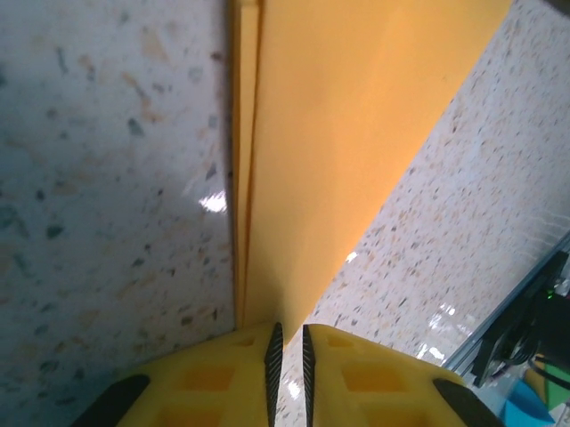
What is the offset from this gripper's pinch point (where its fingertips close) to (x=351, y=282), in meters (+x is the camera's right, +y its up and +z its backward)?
(0.020, 0.012, -0.018)

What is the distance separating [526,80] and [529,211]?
0.410 feet

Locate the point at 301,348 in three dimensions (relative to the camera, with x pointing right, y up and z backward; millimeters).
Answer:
(5, -42, -107)

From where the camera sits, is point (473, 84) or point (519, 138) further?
point (519, 138)

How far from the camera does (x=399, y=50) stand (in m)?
0.083

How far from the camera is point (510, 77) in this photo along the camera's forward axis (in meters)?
0.135

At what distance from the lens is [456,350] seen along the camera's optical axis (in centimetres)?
24.7

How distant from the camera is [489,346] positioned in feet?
0.963

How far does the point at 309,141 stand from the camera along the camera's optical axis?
75 millimetres

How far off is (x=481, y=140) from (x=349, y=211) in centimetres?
8.1

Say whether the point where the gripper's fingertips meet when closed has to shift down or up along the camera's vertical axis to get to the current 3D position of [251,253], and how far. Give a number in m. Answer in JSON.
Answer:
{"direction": "up", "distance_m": 0.025}

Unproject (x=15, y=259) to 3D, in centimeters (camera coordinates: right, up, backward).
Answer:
(-3.8, -0.6, -4.8)

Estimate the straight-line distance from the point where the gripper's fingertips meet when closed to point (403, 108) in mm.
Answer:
70

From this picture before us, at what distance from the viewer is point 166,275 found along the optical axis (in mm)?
65

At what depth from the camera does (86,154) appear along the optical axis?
0.049 m

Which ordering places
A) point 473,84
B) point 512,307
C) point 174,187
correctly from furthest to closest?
point 512,307 → point 473,84 → point 174,187

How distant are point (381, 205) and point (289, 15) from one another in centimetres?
6.2

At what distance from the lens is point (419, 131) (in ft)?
0.337

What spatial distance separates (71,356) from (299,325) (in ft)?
0.191

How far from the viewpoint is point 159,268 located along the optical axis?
0.064m

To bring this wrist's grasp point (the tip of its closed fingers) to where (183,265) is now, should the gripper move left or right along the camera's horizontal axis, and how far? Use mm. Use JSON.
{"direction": "left", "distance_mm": 21}

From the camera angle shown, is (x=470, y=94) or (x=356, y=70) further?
(x=470, y=94)

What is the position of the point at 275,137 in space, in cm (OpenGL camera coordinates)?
(-0.2, 1.5, -6.8)

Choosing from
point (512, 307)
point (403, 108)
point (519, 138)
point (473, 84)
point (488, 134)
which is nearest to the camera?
point (403, 108)

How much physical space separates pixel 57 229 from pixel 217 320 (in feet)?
0.132

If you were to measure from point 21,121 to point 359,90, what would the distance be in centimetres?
6.4

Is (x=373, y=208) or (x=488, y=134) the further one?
(x=488, y=134)
